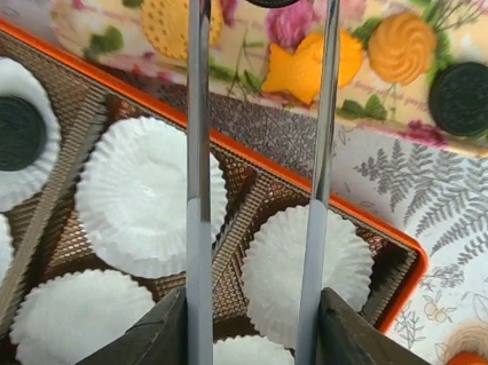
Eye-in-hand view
With x growing to the right, is centre_x minus the dark cookie near column 7, row 126's x less than zero?
(1) yes (2) no
2
If this photo were printed on thin paper and viewed through the back against a light, would the tan swirl cookie near column 402, row 46 appear to the left or right of the dark cookie near column 7, row 126?
(1) left (2) right
1
Which of the dark cookie near column 7, row 126 or the tan swirl cookie near column 402, row 46 leaves more empty space between itself and the bottom of the image?
(1) the tan swirl cookie (2) the dark cookie
1
